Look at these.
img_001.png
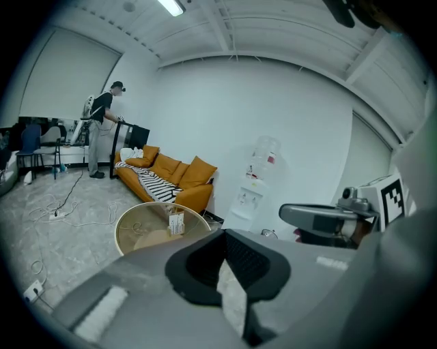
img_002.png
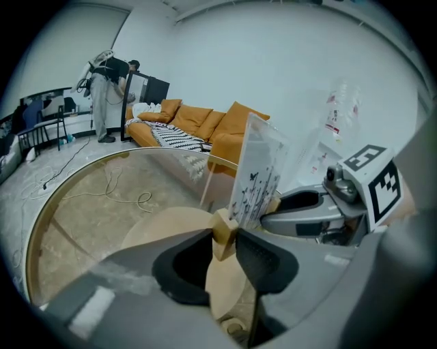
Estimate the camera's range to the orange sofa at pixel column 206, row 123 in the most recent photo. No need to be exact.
0.9 m
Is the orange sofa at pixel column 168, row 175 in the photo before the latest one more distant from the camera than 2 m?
No
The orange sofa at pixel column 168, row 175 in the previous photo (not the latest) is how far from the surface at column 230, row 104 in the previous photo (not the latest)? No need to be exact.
1.3 m
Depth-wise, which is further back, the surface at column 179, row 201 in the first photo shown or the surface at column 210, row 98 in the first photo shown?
The surface at column 210, row 98 in the first photo shown
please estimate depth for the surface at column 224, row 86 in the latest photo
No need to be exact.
0.9 m
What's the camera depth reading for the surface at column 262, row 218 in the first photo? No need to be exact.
1.2 m
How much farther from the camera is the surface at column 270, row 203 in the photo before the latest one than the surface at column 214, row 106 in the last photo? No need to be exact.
0.2 m
